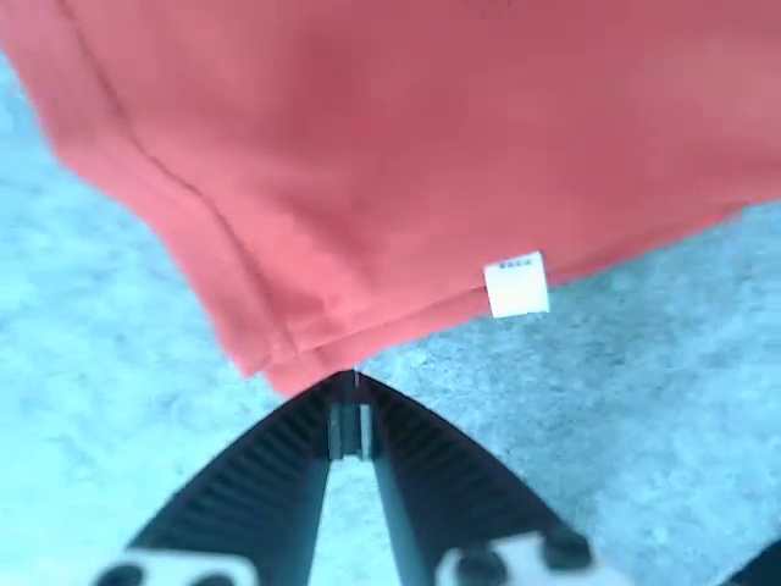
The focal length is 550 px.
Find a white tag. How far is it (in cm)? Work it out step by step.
Location: (515, 286)
Edges: (485, 290), (546, 281)
Size in the image = sqrt((546 - 485)^2 + (290 - 281)^2) = 62 px
Real size: about 1.7 cm
Distance from the camera = focal length * real size / size in the image = 550 * 1.7 / 62 = 15.1 cm
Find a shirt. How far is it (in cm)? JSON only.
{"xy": [427, 148], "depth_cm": 14.0}
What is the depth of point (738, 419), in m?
0.207
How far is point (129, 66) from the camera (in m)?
0.124
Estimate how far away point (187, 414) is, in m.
0.183
